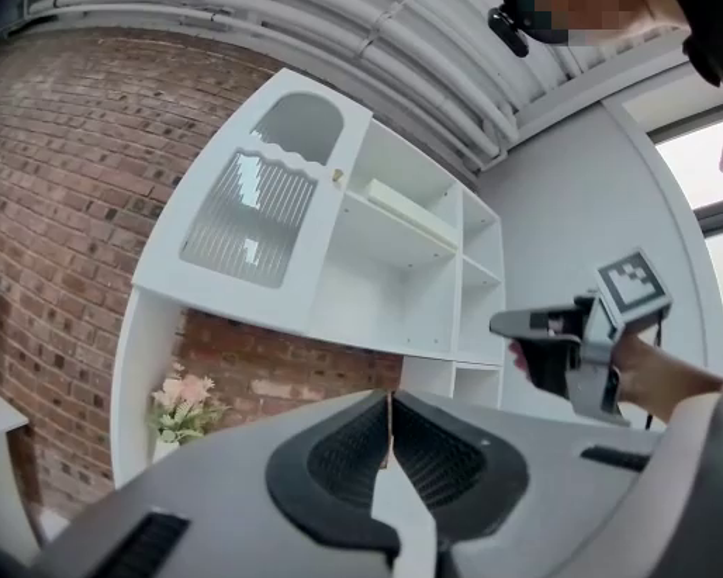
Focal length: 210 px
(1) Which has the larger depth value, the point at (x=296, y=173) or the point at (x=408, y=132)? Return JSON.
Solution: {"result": "point at (x=408, y=132)"}
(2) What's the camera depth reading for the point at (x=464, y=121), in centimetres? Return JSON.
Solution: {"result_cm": 95.2}
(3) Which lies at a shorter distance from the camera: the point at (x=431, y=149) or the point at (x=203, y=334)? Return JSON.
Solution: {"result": "point at (x=203, y=334)"}
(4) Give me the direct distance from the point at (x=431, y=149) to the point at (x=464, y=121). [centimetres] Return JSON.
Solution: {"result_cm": 32.1}
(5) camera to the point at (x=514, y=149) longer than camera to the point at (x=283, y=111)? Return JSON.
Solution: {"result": true}
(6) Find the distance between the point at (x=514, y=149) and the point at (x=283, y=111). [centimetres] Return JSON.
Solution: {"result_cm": 170.5}
